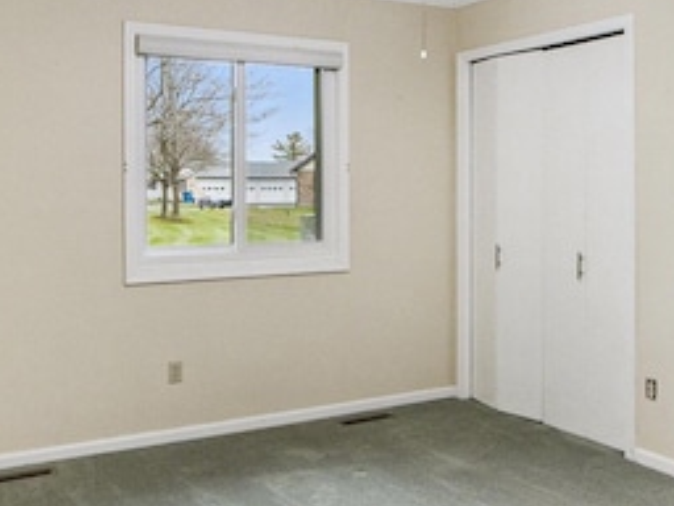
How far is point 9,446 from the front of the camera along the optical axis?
165 inches

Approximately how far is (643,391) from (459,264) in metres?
1.51

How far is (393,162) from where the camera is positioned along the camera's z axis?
17.2 feet

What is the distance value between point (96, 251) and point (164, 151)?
2.25ft

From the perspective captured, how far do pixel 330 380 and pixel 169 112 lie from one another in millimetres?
1782

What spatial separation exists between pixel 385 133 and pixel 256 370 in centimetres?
160

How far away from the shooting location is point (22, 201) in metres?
4.16

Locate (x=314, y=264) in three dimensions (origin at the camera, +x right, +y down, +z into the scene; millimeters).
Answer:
(-131, 65, 4996)

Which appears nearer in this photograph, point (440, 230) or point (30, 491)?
point (30, 491)

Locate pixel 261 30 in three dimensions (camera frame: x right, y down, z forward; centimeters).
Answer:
(-42, -123, 477)

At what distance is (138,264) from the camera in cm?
448

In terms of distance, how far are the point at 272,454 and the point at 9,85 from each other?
221 centimetres

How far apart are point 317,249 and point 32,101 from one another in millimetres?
1792

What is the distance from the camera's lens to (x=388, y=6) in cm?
519

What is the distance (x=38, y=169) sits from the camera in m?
4.19

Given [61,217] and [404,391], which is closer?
[61,217]

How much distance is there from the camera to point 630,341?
4.35 meters

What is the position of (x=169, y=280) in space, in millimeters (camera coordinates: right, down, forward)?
(-880, 142, 4565)

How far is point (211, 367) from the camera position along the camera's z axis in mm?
4703

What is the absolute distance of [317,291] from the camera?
16.4 feet

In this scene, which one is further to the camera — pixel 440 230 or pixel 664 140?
pixel 440 230
